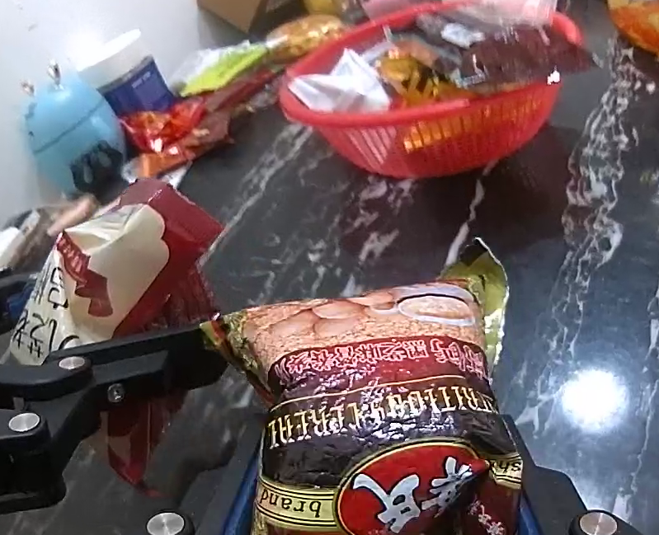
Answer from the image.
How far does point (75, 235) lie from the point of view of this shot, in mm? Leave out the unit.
145
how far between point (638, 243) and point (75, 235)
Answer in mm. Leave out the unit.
222
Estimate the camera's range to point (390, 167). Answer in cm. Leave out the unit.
26.8
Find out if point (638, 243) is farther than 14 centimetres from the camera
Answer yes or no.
Yes
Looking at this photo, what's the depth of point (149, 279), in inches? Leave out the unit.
5.7
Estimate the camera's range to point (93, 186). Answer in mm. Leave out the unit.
400
